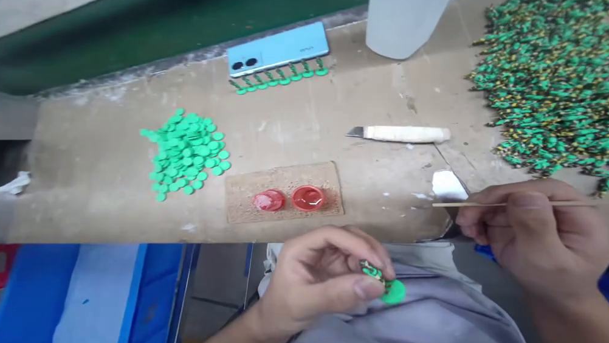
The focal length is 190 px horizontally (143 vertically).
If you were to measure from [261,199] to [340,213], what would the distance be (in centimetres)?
9.7

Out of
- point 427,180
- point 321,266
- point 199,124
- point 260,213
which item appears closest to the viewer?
point 321,266

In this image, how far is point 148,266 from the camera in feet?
1.435

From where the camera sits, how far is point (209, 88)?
0.315 m

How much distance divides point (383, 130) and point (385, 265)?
0.186m

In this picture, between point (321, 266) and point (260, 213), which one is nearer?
point (321, 266)

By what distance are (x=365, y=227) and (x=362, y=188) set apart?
0.060 metres

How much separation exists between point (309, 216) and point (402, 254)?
21.3cm

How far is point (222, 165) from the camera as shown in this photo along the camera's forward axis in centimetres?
28.2

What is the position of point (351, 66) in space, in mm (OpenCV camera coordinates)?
(67, -197, 267)

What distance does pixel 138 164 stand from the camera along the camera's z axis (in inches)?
12.95

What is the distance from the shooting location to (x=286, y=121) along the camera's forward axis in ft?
0.899

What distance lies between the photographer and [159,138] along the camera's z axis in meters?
0.308

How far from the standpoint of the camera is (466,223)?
0.169 metres

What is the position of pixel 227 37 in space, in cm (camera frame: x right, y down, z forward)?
(-13.9, -31.8, 33.0)

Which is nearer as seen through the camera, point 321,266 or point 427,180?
point 321,266

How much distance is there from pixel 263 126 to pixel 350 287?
0.261 metres

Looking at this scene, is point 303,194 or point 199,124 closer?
point 303,194

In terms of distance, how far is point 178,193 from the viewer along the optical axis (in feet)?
0.972

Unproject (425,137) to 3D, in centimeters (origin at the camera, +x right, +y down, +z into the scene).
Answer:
(13.6, -5.1, 21.4)

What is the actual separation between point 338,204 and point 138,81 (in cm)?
48.1

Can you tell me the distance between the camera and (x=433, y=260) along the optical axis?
314 millimetres

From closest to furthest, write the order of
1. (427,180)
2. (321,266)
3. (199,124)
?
(321,266)
(427,180)
(199,124)
